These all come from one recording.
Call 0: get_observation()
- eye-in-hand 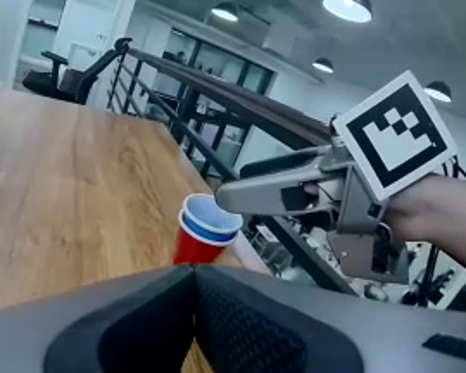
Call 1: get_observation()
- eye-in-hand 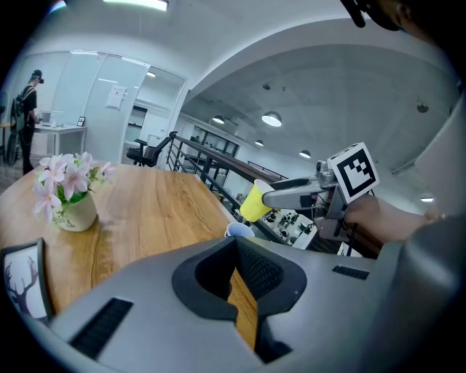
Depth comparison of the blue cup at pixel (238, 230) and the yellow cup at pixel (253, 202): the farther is the blue cup.
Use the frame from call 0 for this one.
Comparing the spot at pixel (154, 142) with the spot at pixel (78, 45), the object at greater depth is the spot at pixel (78, 45).
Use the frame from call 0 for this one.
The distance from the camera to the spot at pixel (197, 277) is 10.8 cm.
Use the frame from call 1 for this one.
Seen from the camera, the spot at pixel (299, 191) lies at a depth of 15.6 cm.
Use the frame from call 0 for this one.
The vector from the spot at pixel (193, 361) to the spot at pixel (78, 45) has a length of 525.8 cm.
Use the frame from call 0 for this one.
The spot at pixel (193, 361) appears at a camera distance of 23.9 cm.
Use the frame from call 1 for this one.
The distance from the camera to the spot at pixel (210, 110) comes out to 482.2 cm.
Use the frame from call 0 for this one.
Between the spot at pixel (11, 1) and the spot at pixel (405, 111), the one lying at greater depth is the spot at pixel (11, 1).
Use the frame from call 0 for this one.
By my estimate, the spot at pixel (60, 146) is 46.6 cm from the camera.
